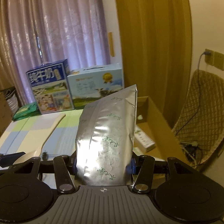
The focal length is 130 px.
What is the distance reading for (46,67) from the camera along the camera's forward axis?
1.861 feet

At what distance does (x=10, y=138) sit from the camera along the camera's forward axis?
21.15 inches

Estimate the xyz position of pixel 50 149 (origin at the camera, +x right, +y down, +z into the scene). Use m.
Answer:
(-0.257, 0.155, 0.479)

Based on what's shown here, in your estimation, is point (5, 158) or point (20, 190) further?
point (5, 158)

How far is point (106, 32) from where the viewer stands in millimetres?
1299

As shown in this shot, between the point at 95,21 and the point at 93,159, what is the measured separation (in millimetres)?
1535

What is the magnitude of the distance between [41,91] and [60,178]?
2.272 ft

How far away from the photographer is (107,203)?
0.046 meters

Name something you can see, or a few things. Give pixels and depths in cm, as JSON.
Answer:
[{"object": "silver foil bag", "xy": [107, 138], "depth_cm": 11.0}]

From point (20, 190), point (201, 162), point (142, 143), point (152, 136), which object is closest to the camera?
point (20, 190)

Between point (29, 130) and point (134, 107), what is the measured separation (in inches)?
26.09

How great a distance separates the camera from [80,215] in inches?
1.48

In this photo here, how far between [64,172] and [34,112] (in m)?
0.776

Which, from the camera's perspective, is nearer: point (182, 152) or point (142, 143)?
point (182, 152)

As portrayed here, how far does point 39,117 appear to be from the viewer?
68.6cm

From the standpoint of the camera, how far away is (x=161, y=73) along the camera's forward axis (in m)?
0.787

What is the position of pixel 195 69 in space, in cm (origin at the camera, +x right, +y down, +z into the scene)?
(54.2, -27.7, 67.7)

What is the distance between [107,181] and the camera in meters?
0.091
